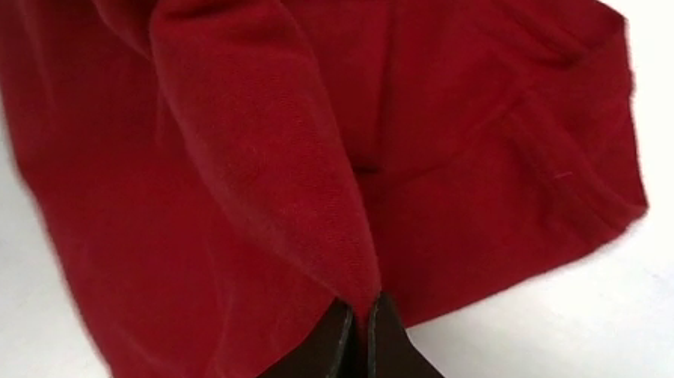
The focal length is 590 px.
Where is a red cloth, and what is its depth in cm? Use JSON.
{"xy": [276, 115], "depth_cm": 16.3}
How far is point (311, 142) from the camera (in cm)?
15.8
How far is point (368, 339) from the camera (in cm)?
11.3
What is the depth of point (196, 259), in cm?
26.2
